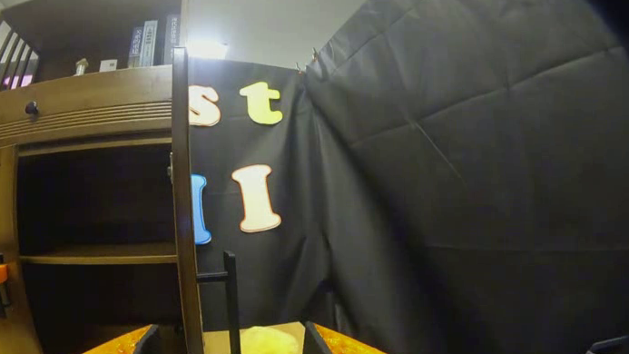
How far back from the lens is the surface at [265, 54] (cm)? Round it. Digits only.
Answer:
160
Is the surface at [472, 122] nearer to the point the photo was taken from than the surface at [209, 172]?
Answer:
yes
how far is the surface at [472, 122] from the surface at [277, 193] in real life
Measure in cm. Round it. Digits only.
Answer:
85
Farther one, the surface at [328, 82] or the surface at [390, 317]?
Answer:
surface at [328, 82]
